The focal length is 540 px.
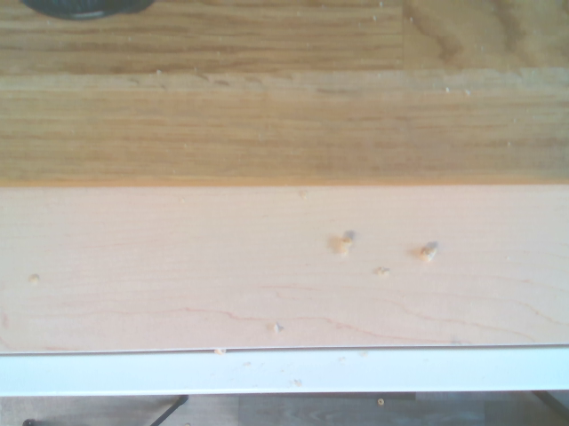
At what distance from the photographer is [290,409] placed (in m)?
0.685

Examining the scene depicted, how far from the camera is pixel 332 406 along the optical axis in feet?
2.242

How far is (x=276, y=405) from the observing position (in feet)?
2.252
